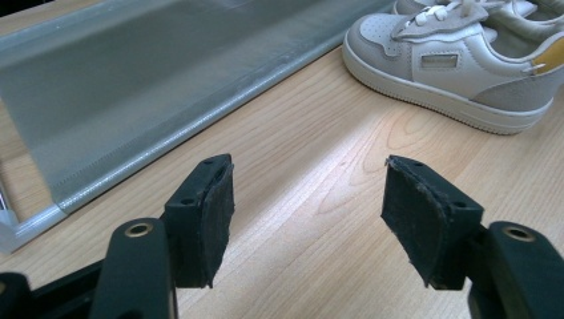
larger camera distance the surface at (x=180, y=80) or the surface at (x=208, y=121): The surface at (x=180, y=80).
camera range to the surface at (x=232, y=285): 157 mm.
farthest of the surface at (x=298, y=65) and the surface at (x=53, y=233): The surface at (x=298, y=65).
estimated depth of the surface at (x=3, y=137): 227 mm.
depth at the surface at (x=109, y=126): 229 mm.
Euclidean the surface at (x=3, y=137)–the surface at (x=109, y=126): 83 mm.
